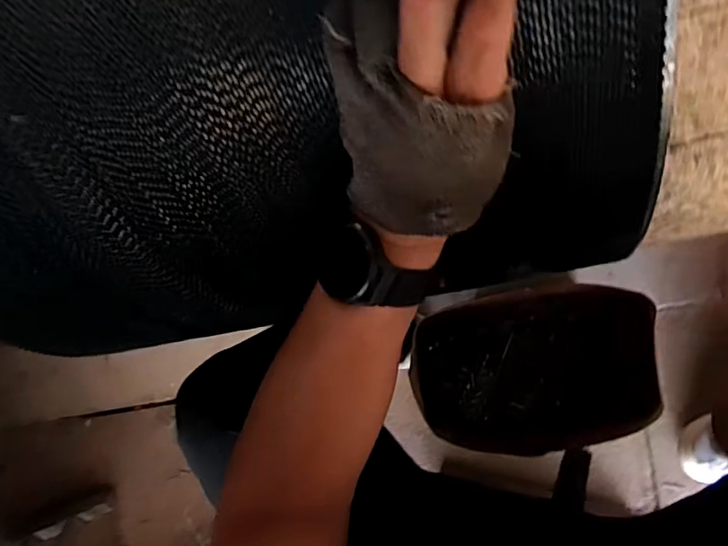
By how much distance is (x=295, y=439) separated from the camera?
1.088 feet

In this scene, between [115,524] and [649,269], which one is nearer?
[649,269]

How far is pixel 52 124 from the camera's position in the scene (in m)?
0.348

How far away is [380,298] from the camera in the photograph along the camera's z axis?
1.007 feet

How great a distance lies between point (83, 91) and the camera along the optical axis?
1.092ft

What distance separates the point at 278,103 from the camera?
0.325m

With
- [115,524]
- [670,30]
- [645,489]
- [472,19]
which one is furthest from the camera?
[115,524]

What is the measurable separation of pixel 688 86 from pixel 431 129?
0.537ft

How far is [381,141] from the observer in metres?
0.261

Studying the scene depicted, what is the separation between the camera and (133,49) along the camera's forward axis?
0.314 meters

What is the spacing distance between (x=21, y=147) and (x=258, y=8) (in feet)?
0.599

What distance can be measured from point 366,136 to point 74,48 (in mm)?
182

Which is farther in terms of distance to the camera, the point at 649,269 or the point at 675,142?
the point at 649,269

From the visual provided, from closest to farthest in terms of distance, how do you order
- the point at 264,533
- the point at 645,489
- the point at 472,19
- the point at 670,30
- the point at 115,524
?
1. the point at 472,19
2. the point at 670,30
3. the point at 264,533
4. the point at 645,489
5. the point at 115,524

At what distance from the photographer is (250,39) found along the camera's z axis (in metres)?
0.306

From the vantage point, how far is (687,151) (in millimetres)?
339

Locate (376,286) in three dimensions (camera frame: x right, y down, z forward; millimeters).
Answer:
(7, 9, 302)

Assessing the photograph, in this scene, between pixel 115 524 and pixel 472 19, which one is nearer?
pixel 472 19

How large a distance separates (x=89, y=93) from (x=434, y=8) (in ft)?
0.726

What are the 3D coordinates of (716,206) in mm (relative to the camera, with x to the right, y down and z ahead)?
(257, -47, 403)

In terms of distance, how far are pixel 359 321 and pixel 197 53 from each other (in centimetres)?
17.3

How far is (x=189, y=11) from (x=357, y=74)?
11.4 centimetres

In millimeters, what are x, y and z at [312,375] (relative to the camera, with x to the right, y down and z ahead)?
(-31, 64, 331)
